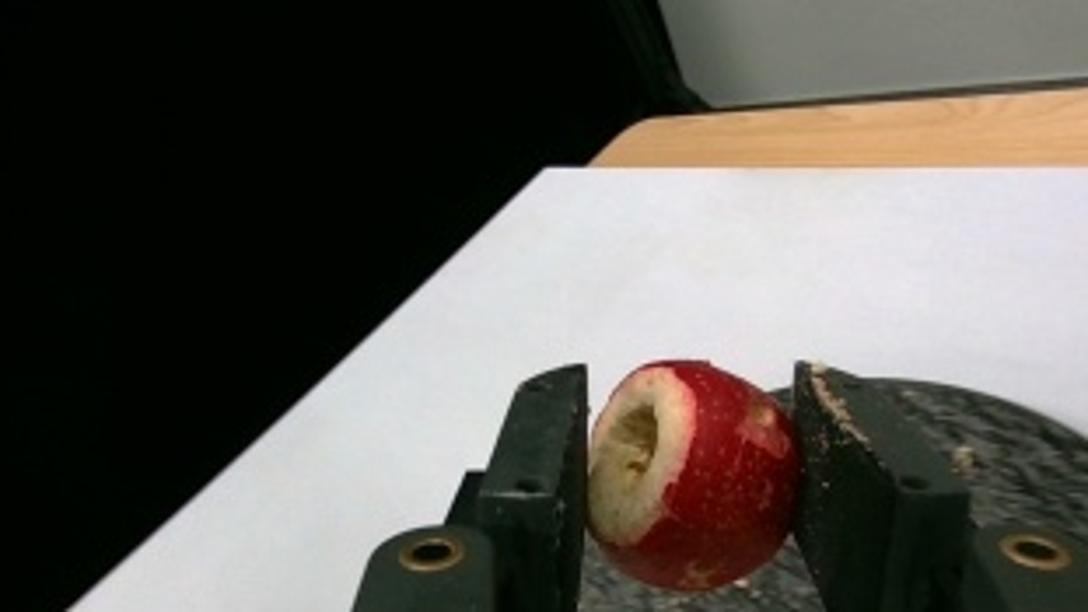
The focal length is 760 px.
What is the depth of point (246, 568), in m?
0.398
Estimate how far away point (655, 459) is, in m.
0.090
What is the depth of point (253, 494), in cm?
44.7
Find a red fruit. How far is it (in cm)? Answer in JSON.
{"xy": [694, 456], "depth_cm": 8.8}
